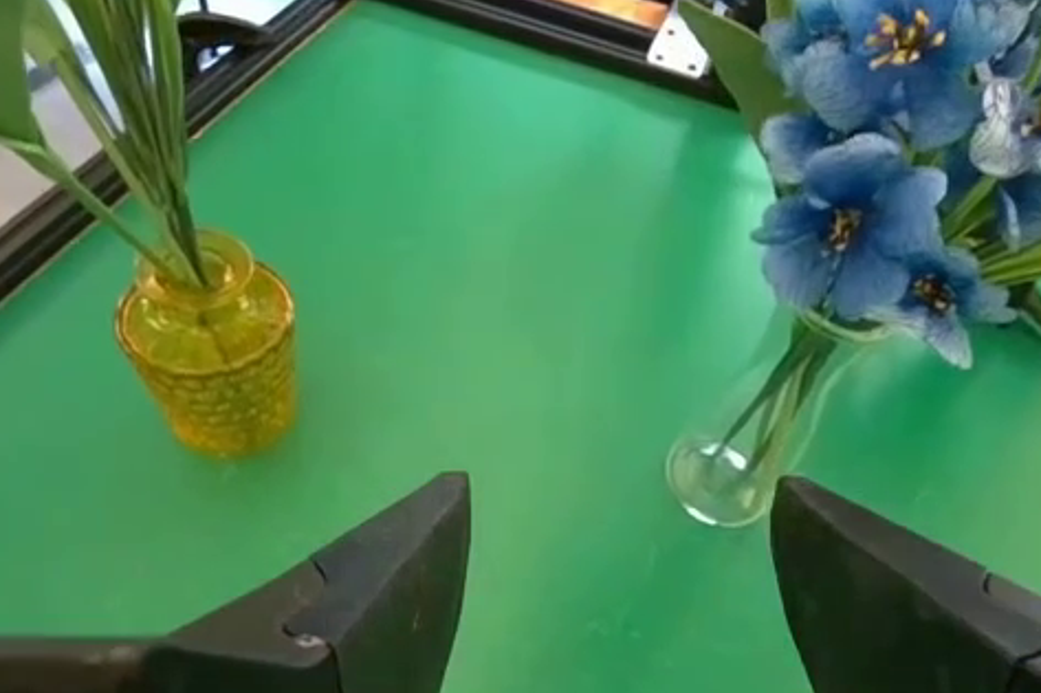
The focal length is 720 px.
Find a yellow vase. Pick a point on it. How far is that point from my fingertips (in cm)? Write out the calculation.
Where the fingertips would meet: at (609, 508), depth ≈ 11.0 cm
Yellow vase: at (207, 339), depth ≈ 29.6 cm
Forward = object depth - fingertip depth = 29.6 - 11.0 = 18.6 cm
Right of the fingertips ≈ -15.0 cm
Down from the fingertips ≈ -3.7 cm
Total distance = sqrt(forward^2 + right^2 + down^2) = sqrt(18.6^2 + (-15.0)^2 + (-3.7)^2) = 24.2 cm
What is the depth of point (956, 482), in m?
0.42
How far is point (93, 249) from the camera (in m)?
0.42
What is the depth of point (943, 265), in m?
0.15
